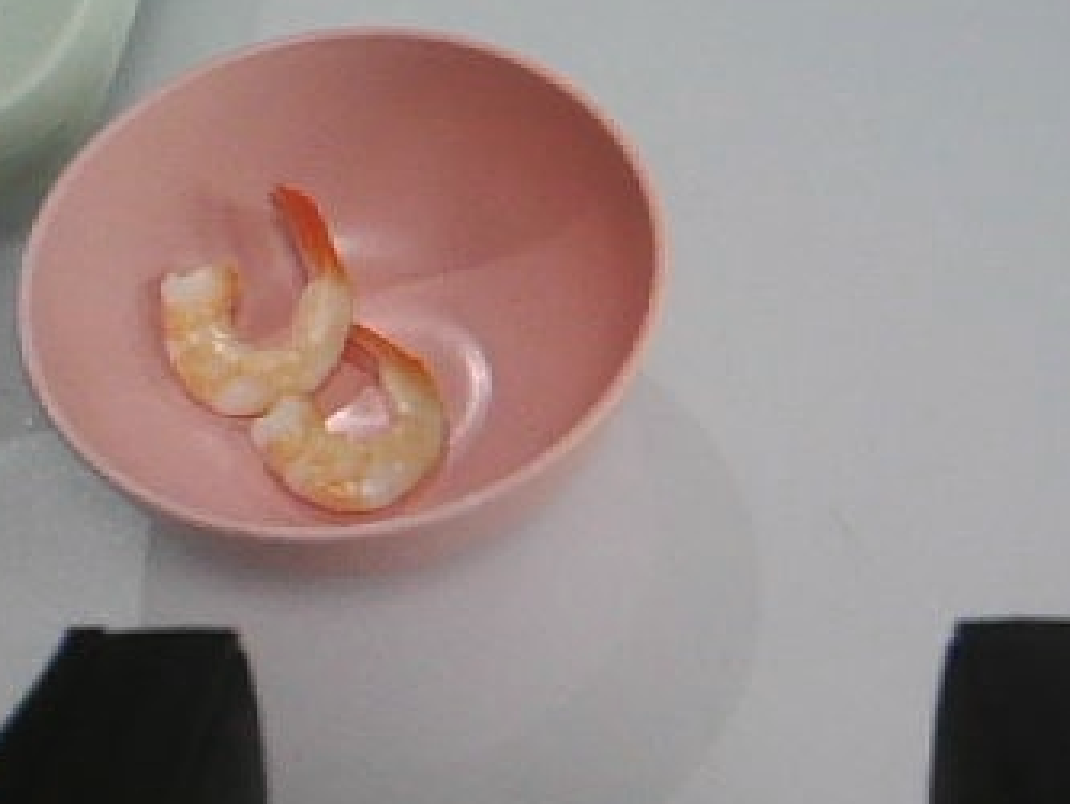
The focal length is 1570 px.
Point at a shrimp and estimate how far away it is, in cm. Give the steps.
Pixel: (332, 464)
Edge pixels: (296, 492), (425, 366)
Span in the image = √((425 - 296)² + (492 - 366)²) = 180 px
Physical span ≈ 4.4 cm
Distance from the camera = focal length · physical span / span in the image = 1570 · 4.4 / 180 = 38.4 cm
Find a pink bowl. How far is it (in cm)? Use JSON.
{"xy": [490, 204], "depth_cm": 38.4}
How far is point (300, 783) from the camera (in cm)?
32.6
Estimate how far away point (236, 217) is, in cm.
37.5
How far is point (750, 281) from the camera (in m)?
0.398
